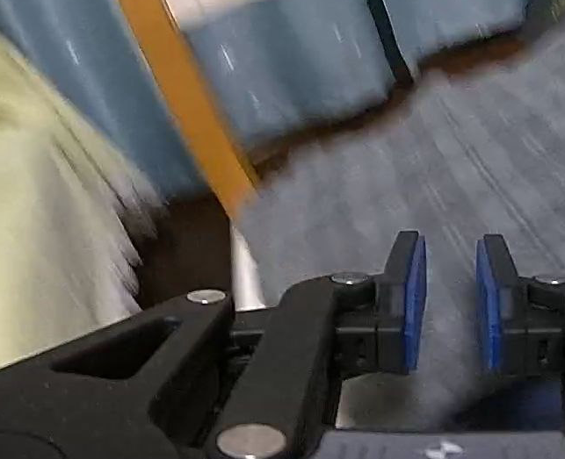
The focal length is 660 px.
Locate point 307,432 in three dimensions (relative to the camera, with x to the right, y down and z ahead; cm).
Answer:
(0.2, 2.2, 7.0)

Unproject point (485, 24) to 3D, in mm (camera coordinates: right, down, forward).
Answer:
(390, -399, 1199)

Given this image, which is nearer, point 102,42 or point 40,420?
point 40,420

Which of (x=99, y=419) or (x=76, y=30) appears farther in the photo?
(x=76, y=30)

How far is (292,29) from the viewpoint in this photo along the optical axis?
1.09 meters

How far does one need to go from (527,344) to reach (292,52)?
1.06m

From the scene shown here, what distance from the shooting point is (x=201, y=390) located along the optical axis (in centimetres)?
8.6

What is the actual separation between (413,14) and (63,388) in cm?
116.1

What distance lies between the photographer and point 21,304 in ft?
1.95

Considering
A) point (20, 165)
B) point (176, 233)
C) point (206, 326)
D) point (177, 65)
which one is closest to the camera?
point (206, 326)

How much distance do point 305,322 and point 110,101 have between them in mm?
1031

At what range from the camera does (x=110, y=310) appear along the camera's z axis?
0.76m

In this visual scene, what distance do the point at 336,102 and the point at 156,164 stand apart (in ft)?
1.14

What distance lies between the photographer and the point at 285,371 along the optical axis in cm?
8.1

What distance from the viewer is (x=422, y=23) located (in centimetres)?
114.8

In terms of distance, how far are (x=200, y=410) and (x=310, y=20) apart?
1.06 m

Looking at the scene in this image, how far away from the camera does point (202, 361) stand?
0.287 ft

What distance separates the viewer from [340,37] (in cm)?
110.9

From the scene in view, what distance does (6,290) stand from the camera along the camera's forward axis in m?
0.61

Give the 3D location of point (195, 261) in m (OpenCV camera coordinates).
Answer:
(-0.153, 0.057, 1.151)

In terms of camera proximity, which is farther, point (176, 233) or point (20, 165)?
point (176, 233)

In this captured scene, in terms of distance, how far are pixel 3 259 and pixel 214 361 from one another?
629 millimetres

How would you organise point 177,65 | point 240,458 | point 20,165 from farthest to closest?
point 20,165, point 177,65, point 240,458
